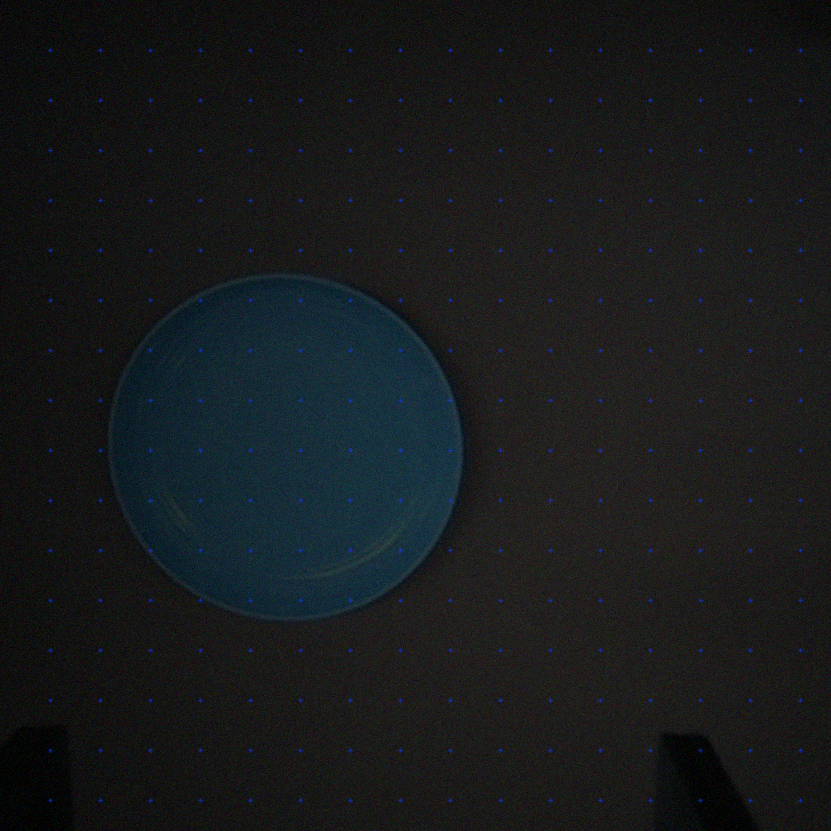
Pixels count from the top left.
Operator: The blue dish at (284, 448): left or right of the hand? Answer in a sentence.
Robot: From the hand's current position, the blue dish at (284, 448) is to the left.
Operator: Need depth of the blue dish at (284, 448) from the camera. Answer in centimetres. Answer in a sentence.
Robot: Measured from the camera, the blue dish at (284, 448) is 57.2 cm away.
